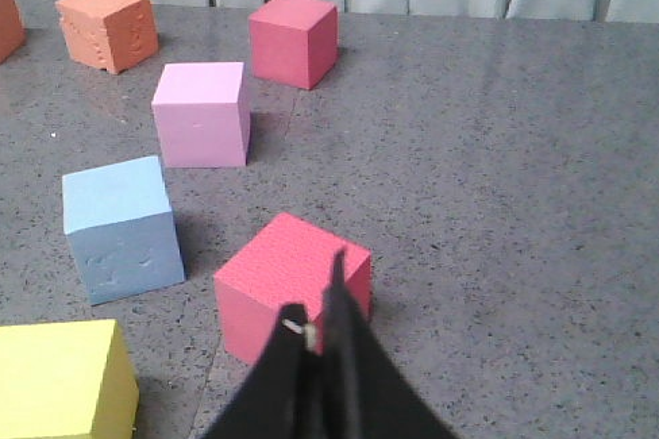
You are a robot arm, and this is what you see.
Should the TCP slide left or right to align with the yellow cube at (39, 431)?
Left.
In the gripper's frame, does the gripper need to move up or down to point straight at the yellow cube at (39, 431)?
Go down.
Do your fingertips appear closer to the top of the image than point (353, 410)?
Yes.
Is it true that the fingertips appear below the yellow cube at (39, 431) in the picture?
No.
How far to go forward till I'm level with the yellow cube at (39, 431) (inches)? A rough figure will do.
The yellow cube at (39, 431) is 5 in ahead.
